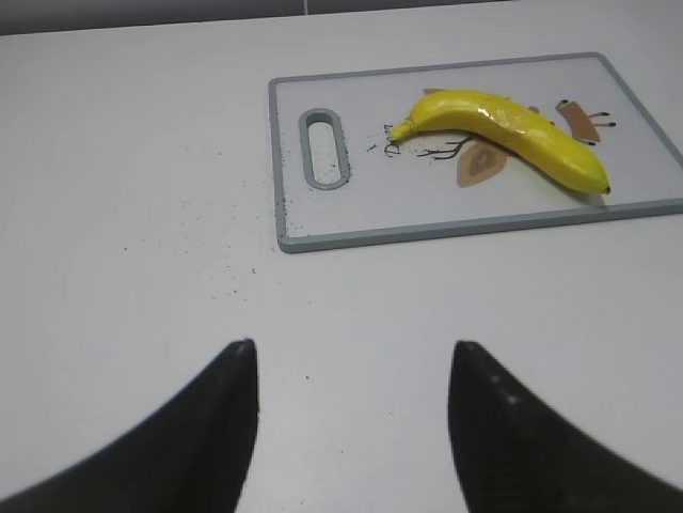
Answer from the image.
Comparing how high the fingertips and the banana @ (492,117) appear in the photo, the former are lower.
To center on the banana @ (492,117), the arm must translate right.
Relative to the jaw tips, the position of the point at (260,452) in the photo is lower.
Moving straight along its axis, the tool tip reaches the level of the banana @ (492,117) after 36.6 centimeters.
